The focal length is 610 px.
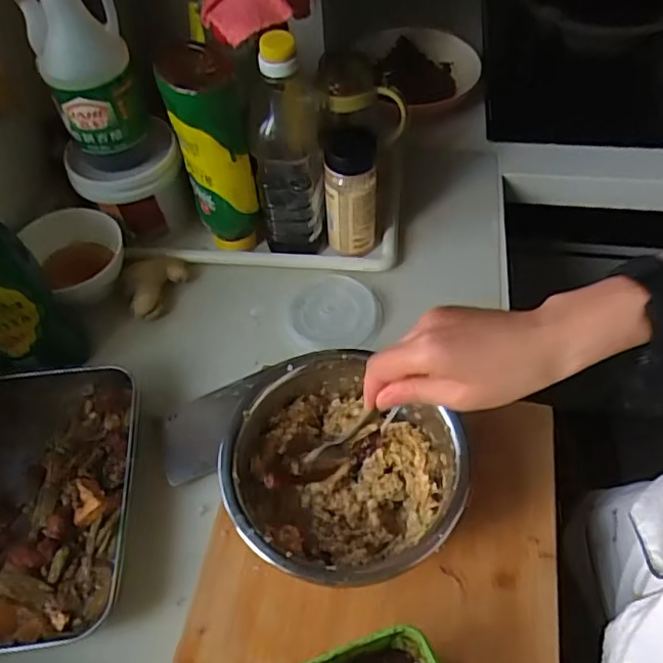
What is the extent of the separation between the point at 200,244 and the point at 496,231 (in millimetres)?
397

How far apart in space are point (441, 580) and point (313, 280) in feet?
1.194

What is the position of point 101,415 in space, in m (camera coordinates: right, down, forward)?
(-0.228, 0.084, 0.604)

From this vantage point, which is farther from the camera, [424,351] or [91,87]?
[91,87]

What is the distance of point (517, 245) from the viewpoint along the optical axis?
3.223ft

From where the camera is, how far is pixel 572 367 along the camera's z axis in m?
0.371

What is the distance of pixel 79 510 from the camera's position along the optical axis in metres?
0.535

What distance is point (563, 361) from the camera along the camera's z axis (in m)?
0.369

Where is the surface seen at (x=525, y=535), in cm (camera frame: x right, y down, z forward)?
(16.7, 17.6, 52.3)

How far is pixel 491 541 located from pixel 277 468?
196 mm

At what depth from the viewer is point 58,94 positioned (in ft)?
2.006

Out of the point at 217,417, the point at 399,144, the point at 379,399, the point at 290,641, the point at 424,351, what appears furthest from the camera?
the point at 399,144

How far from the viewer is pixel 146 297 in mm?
683

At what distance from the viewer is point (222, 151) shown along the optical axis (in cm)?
61.7

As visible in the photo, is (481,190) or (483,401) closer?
(483,401)

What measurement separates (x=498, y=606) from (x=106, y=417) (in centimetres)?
39.9

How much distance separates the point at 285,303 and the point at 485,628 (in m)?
0.391

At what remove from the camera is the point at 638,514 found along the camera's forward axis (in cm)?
45.7

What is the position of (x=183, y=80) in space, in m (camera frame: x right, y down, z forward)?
(-0.137, -0.233, 0.565)

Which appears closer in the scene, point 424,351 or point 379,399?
point 424,351

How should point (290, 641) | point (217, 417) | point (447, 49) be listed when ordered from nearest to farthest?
1. point (290, 641)
2. point (217, 417)
3. point (447, 49)

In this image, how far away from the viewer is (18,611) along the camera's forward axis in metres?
0.503

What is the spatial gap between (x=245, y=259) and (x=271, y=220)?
6.5 cm
